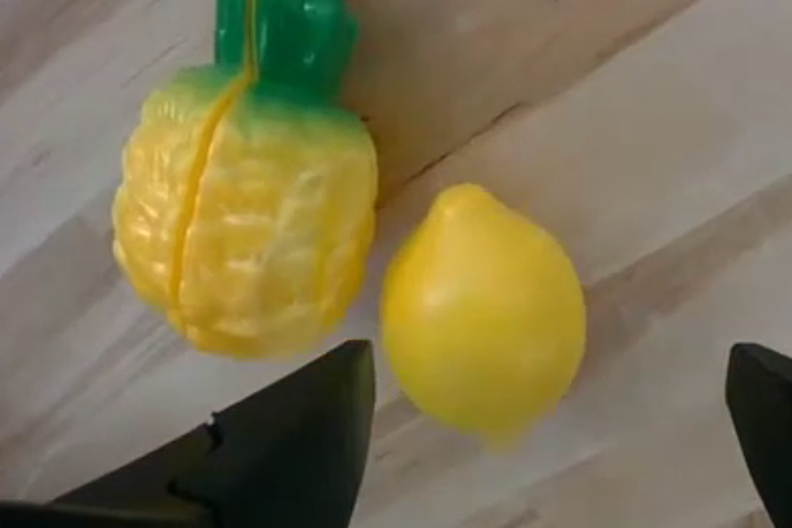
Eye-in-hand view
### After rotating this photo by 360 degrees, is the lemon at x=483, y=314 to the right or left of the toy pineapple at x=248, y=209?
right

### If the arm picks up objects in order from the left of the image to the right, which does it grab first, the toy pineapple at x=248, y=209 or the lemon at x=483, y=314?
the toy pineapple

